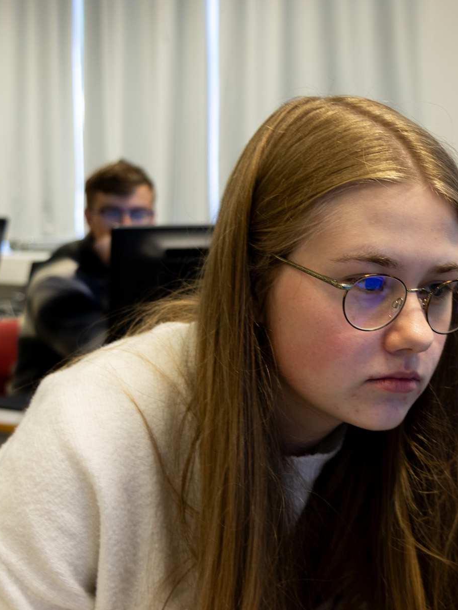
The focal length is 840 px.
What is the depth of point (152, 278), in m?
1.95
